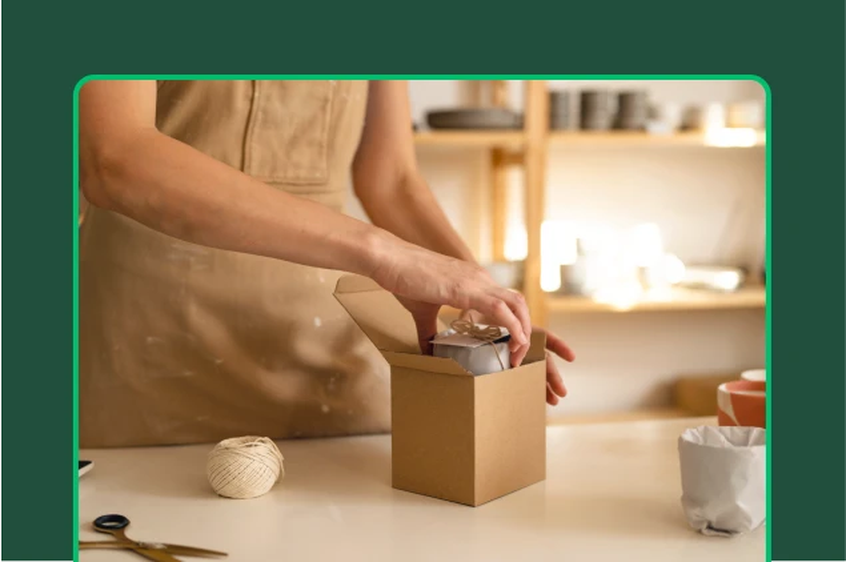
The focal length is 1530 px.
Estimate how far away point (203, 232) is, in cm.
159.0
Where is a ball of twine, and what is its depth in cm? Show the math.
Position in the image: (244, 466)
Edges: (208, 474), (283, 458)
Apparent size = √((283 - 208)² + (474 - 458)²) = 77 px
Physical size ≈ 8.0 cm
Distance = focal length · physical size / apparent size = 1530 · 8.0 / 77 = 159.0 cm
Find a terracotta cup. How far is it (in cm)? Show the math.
Position in the image: (742, 404)
Edges: (717, 404), (765, 404)
Apparent size = 765 - 717 = 48 px
Physical size ≈ 5.5 cm
Distance = focal length · physical size / apparent size = 1530 · 5.5 / 48 = 175.3 cm
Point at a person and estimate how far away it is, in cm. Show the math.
Position in the image: (255, 256)
Edges: (83, 272), (462, 244)
Apparent size = √((462 - 83)² + (272 - 244)²) = 380 px
Physical size ≈ 45.0 cm
Distance = focal length · physical size / apparent size = 1530 · 45.0 / 380 = 181.2 cm
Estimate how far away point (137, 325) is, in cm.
182.7
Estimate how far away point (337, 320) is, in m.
1.854
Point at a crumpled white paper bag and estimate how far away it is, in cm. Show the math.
Position in the image: (724, 478)
Edges: (720, 428), (728, 536)
Apparent size = √((728 - 720)² + (536 - 428)²) = 108 px
Physical size ≈ 10.7 cm
Distance = focal length · physical size / apparent size = 1530 · 10.7 / 108 = 151.6 cm
